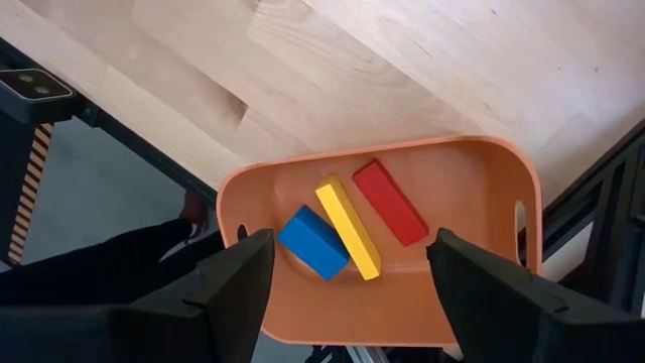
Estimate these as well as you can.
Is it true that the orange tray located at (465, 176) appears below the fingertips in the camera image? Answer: Nope.
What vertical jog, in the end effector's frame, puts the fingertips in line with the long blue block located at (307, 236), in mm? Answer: In the gripper's own frame, the vertical correction needed to align with the long blue block located at (307, 236) is 84 millimeters down.
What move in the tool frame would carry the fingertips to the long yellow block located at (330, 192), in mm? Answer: Shift 6 millimeters to the left, 44 millimeters down and 150 millimeters forward.
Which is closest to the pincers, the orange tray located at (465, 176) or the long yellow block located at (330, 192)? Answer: The long yellow block, it's closer.
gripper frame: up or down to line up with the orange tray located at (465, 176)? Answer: For pointing at the orange tray located at (465, 176), the required vertical shift in the end effector's frame is down.
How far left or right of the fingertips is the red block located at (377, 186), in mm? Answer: From here, 32 millimeters to the right.
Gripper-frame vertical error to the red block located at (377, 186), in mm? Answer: In gripper coordinates, the vertical correction needed to align with the red block located at (377, 186) is 40 millimeters down.
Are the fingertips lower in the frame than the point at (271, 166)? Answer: Yep.
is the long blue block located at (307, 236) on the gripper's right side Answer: Nope.
